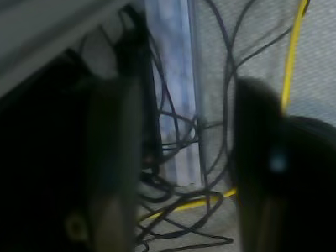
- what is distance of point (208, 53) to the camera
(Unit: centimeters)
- Depth: 80.1 centimeters.
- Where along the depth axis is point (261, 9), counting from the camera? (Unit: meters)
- 0.748 meters from the camera.
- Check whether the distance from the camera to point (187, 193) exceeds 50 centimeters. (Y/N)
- Y
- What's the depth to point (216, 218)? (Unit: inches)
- Maybe 35.6 inches.
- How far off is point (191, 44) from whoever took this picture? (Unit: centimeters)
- The camera is 78.9 centimeters from point (191, 44).
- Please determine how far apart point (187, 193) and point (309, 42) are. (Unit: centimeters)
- roughly 36.6 centimeters
